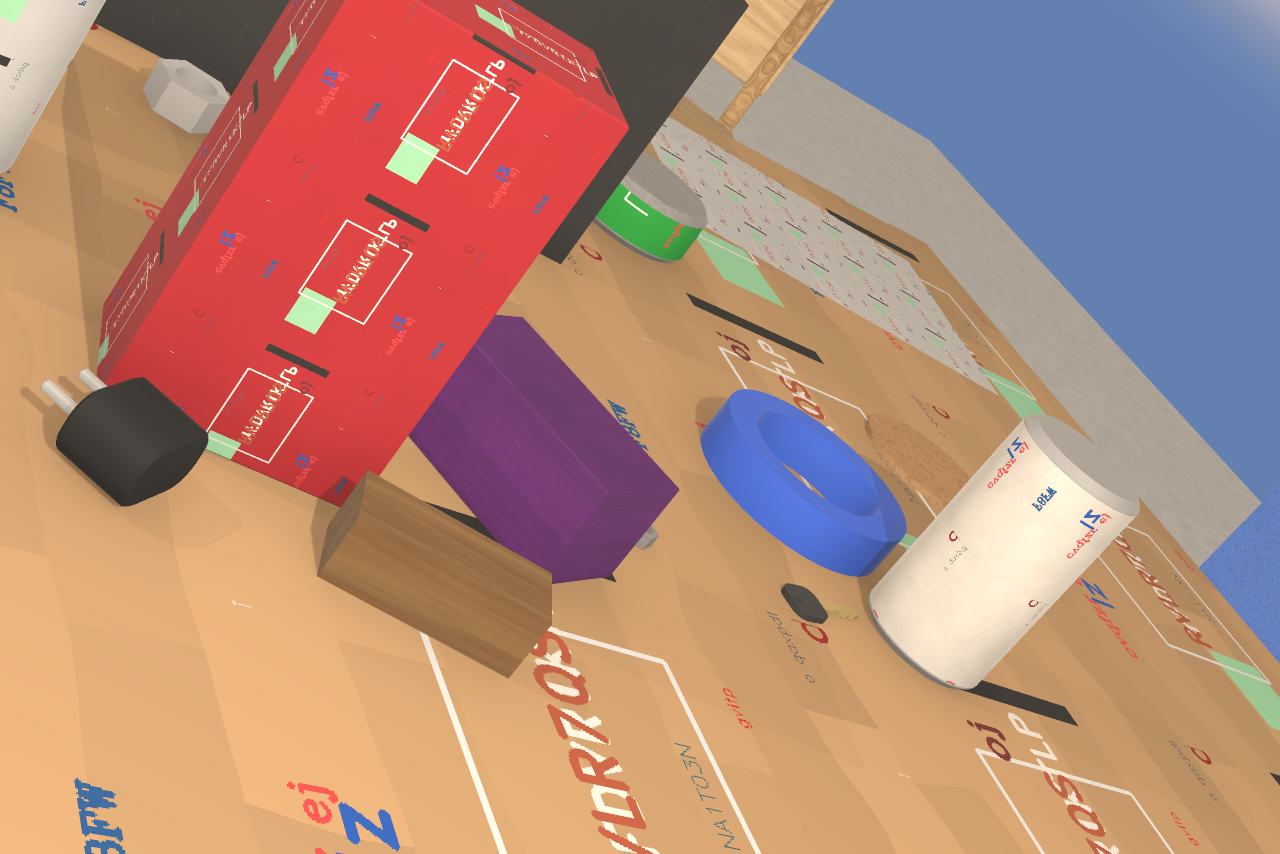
Operator: Is the can at column 1002, row 552 in front of the block at column 437, row 575, as seen from the camera?
(A) Yes
(B) No
Robot: B
Operator: what depth is the spot at column 259, row 140 at
(A) 246 millimetres
(B) 537 millimetres
(C) 2554 millimetres
(D) 1171 millimetres
Robot: B
Operator: If I'm looking through this camera, how far away is the spot at column 511, row 334?
(A) 982 millimetres
(B) 702 millimetres
Robot: B
Operator: Is the box at column 357, row 227 at less than 1000 millimetres from the camera?
(A) Yes
(B) No
Robot: A
Operator: Depth-wise, the spot at column 613, row 577 or the spot at column 241, row 299: which comes first?
(A) the spot at column 613, row 577
(B) the spot at column 241, row 299
Robot: B
Operator: i need the depth for the spot at column 290, row 366
(A) 582 millimetres
(B) 267 millimetres
Robot: A
